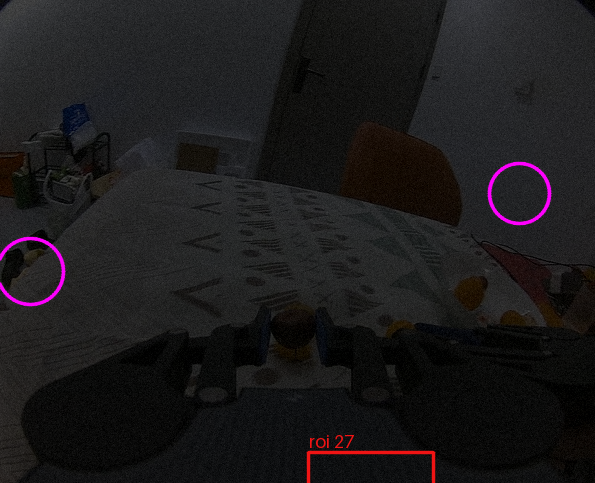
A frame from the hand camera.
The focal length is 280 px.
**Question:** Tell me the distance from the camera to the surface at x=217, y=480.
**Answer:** 0.03 m

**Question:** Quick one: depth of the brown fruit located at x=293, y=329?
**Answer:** 0.13 m

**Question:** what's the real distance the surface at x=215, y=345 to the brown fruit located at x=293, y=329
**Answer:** 0.05 m

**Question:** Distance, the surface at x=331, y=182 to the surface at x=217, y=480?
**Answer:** 1.84 m

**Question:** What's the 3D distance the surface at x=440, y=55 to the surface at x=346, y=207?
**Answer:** 1.62 m

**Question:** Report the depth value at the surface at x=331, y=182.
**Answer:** 1.79 m

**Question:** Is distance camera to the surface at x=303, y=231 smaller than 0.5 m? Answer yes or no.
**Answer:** yes

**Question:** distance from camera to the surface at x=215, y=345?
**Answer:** 0.08 m

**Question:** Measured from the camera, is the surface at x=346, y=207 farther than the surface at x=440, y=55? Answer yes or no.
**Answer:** no

